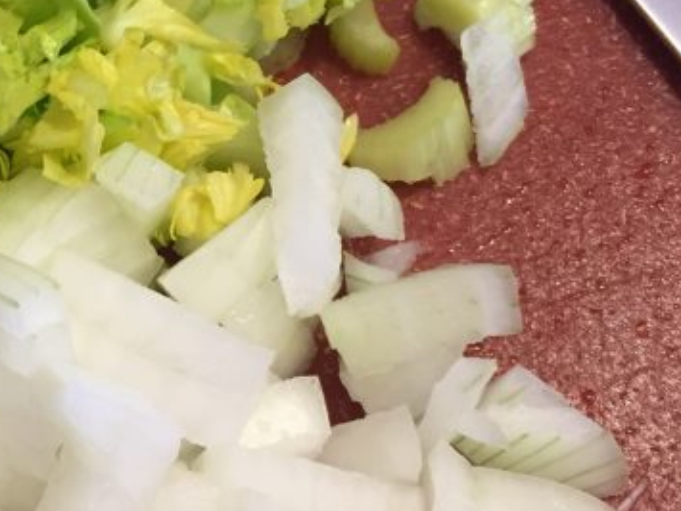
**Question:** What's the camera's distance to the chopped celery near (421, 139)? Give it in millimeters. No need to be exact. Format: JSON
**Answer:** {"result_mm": 453}

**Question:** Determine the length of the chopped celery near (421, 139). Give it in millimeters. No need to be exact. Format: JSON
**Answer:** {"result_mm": 22}

